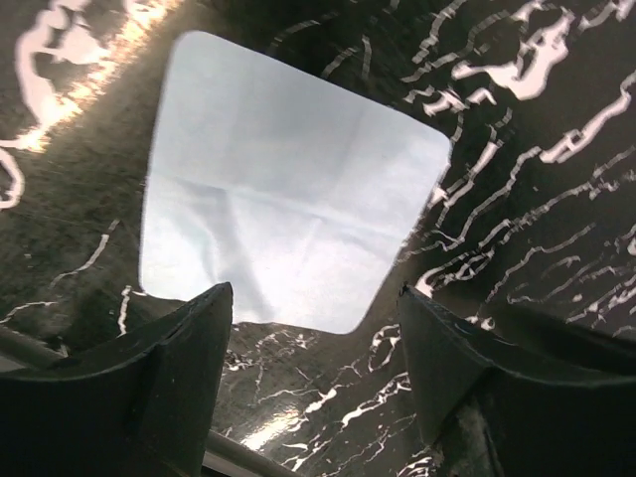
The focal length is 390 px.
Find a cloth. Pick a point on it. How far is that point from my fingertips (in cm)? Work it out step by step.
Where the fingertips would meet: pixel (314, 292), depth ≈ 14.9 cm
Cloth: pixel (288, 199), depth ≈ 19.5 cm
Ahead = object depth - fingertip depth = 19.5 - 14.9 = 4.6 cm
Right of the fingertips ≈ -1.4 cm
Down from the fingertips ≈ -4.1 cm
Distance = sqrt(ahead^2 + right^2 + down^2) = sqrt(4.6^2 + (-1.4)^2 + (-4.1)^2) = 6.3 cm
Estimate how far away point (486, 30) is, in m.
0.172
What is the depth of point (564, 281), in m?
0.262
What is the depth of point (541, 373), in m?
0.068
